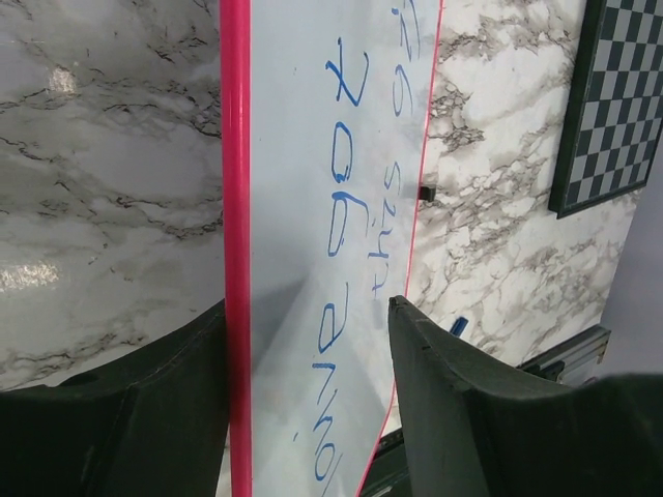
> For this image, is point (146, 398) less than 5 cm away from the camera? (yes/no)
No
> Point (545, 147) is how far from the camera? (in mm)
Approximately 536 mm
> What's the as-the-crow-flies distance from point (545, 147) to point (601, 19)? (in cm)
Approximately 15.6 cm
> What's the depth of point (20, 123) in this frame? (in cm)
Approximately 21.7 cm
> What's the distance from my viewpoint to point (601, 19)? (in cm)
Approximately 48.2 cm
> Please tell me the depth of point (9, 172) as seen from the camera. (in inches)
Approximately 8.7 in
